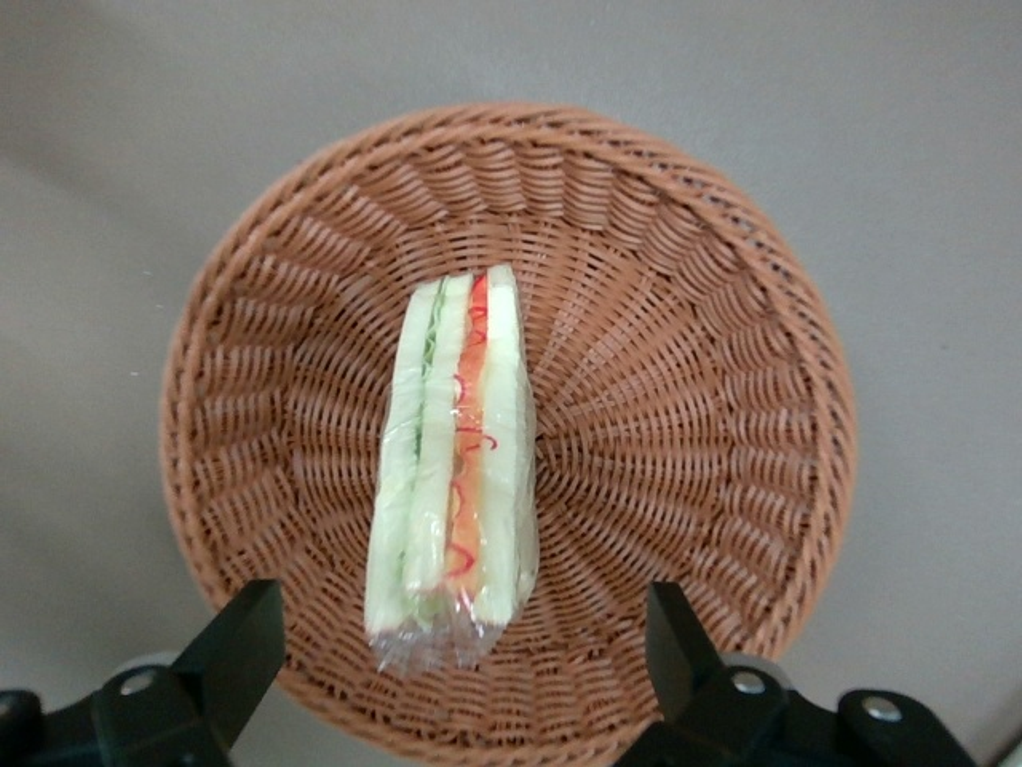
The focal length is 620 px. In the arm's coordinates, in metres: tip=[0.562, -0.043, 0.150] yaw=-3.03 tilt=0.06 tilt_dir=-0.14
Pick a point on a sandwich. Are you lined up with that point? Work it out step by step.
Sandwich: pixel (451, 465)
Where the gripper would land: (483, 536)
Error right in the picture ≈ -0.012 m
Error up in the picture ≈ 0.019 m
Picture right, in the arm's axes = (cos(yaw), sin(yaw)) = (cos(-3.03), sin(-3.03)) = (-0.994, -0.111)
Picture up, in the arm's axes = (-sin(yaw), cos(yaw)) = (0.111, -0.994)
Move = error right × picture right + error up × picture up = -0.012 × (-0.994, -0.111) + 0.019 × (0.111, -0.994) = (0.014, -0.018) m
Target = tip + move = (0.562, -0.043) + (0.014, -0.018) = (0.576, -0.061) m
Length of the move = √(0.014² + (-0.018)²) = 0.023 m
Lined up (within 0.02 m)? 0.023 ≥ 0.02, so no
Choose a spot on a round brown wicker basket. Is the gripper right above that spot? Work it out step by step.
Round brown wicker basket: pixel (687, 385)
Where the gripper would land: (483, 536)
Error right in the picture ≈ 0.087 m
Error up in the picture ≈ 0.033 m
Picture right, in the arm's axes = (cos(yaw), sin(yaw)) = (cos(-3.03), sin(-3.03)) = (-0.994, -0.111)
Picture up, in the arm's axes = (-sin(yaw), cos(yaw)) = (0.111, -0.994)
Move = error right × picture right + error up × picture up = 0.087 × (-0.994, -0.111) + 0.033 × (0.111, -0.994) = (-0.083, -0.042) m
Target = tip + move = (0.562, -0.043) + (-0.083, -0.042) = (0.479, -0.085) m
Length of the move = √((-0.083)² + (-0.042)²) = 0.093 m
Lined up (within 0.02 m)? 0.093 ≥ 0.02, so no
